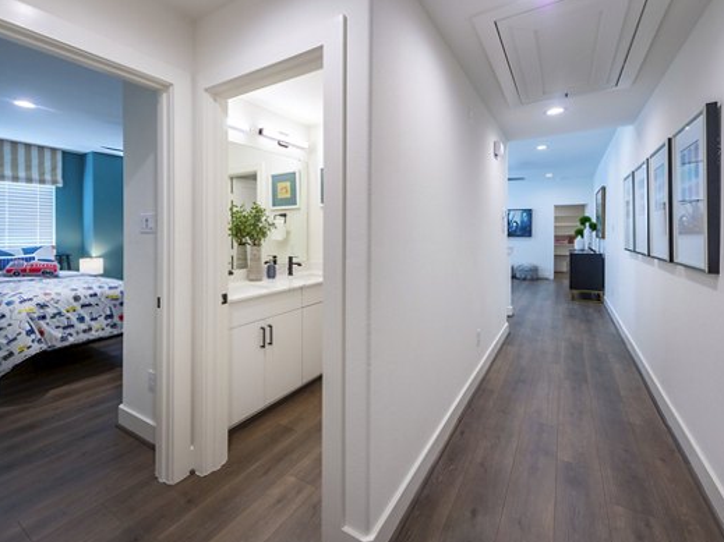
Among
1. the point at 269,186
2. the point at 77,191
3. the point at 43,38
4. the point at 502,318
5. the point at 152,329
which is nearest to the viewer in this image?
the point at 43,38

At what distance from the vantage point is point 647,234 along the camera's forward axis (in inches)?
117

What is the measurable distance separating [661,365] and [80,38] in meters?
3.74

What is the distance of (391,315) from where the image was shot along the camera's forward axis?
4.94 ft

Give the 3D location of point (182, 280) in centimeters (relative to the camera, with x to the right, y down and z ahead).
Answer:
(-88, 5, 176)

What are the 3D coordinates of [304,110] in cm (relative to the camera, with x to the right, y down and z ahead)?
(-49, -136, 313)

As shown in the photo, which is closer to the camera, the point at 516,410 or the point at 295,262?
the point at 516,410

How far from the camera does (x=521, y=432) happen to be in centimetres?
230

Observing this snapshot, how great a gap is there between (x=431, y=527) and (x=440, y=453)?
53 cm

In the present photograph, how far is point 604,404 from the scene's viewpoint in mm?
2681

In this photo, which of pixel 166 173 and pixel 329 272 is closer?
pixel 329 272

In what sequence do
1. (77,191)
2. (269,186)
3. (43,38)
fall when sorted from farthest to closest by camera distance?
(77,191)
(269,186)
(43,38)

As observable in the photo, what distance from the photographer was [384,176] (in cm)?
141

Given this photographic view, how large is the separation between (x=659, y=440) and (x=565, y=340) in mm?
2026

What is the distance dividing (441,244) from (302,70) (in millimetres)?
1116

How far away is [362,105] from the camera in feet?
4.23

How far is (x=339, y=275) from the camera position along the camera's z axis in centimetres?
135

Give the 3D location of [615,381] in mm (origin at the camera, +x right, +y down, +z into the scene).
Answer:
(2063, 900, 3097)

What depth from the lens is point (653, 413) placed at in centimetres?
255

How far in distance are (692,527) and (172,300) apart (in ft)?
8.09

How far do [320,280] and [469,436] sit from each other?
1544mm

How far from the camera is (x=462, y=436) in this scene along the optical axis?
2.25 metres

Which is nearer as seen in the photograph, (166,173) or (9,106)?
(166,173)
